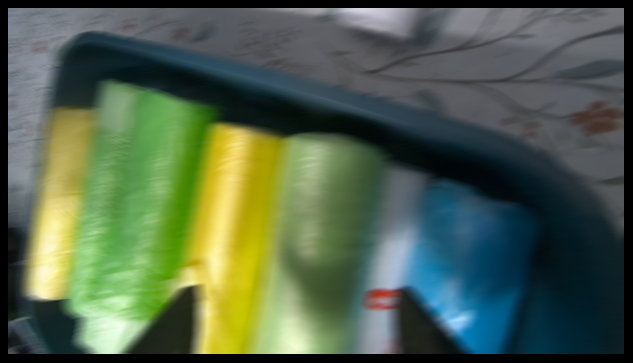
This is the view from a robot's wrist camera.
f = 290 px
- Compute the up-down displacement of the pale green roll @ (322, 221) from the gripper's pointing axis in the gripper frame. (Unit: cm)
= up 1.2
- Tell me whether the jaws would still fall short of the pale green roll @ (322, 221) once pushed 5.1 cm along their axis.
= no
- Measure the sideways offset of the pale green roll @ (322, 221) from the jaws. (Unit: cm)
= right 0.9
